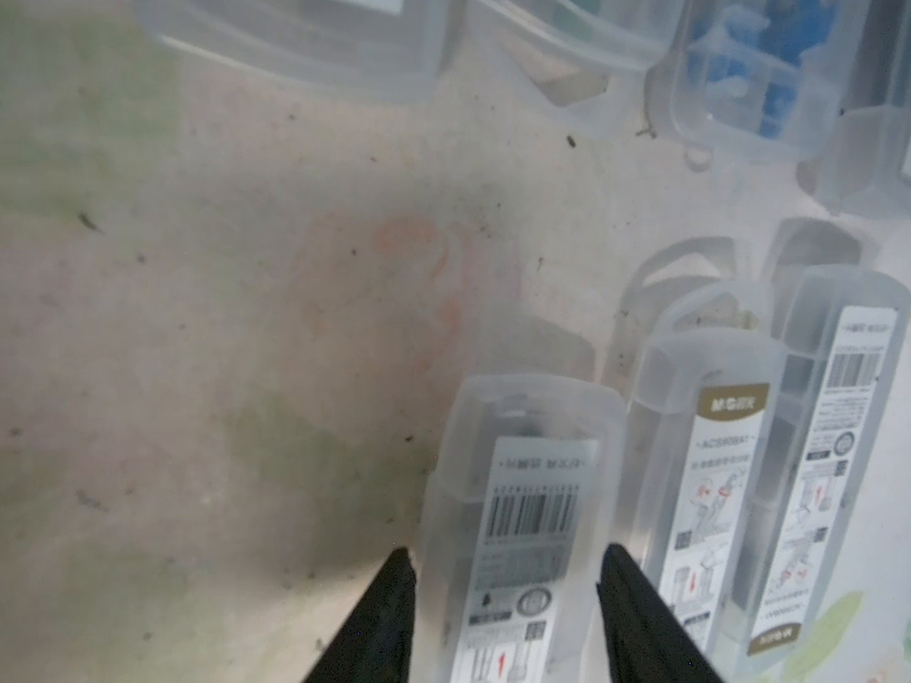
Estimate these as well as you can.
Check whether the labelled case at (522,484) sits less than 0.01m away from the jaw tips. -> No
